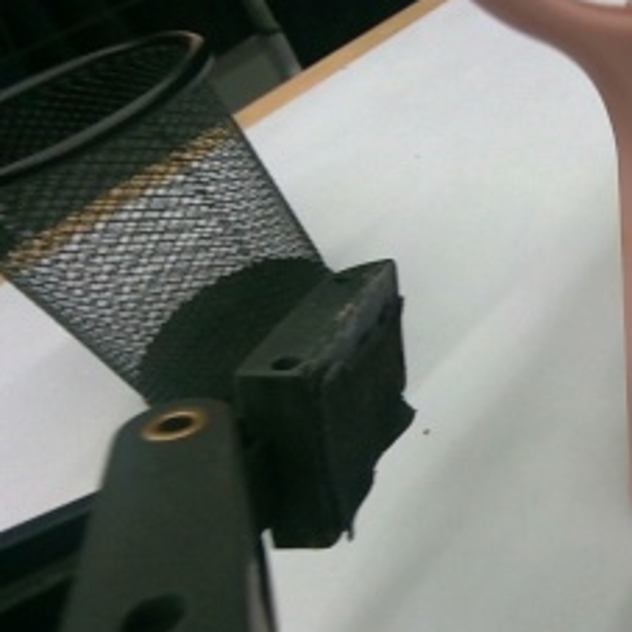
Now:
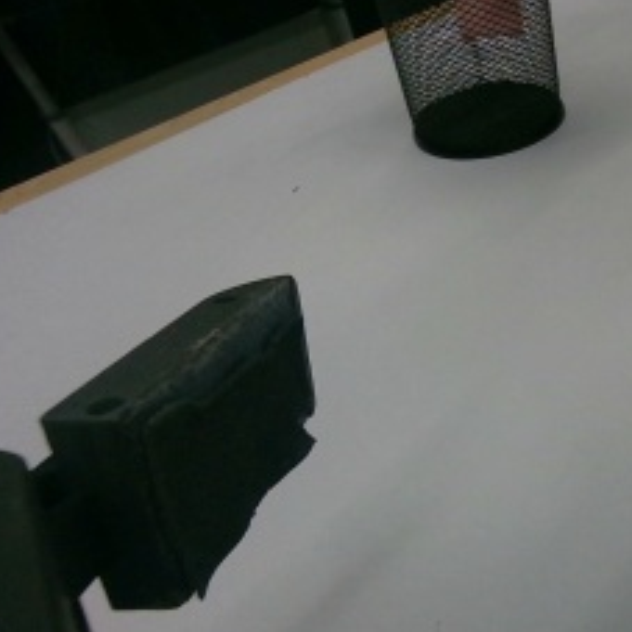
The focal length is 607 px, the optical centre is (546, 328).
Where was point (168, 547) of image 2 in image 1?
on the gripper
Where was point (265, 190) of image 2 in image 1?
out of view
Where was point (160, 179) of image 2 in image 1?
out of view
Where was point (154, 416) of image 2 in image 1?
on the gripper
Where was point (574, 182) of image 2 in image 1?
hidden
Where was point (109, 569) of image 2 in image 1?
on the gripper
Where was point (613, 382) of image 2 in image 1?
out of view
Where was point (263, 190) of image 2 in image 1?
out of view
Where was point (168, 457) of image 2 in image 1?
on the gripper
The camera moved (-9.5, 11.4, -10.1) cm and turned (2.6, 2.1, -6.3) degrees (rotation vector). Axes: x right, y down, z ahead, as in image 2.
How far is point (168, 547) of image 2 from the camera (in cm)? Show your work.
Match in image 1: it moves with the camera, so can't triangulate
Depth by eye ≈ 6.6 cm
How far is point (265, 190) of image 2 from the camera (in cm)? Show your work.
Match in image 1: out of view, so can't triangulate
Depth by eye ≈ 31.2 cm
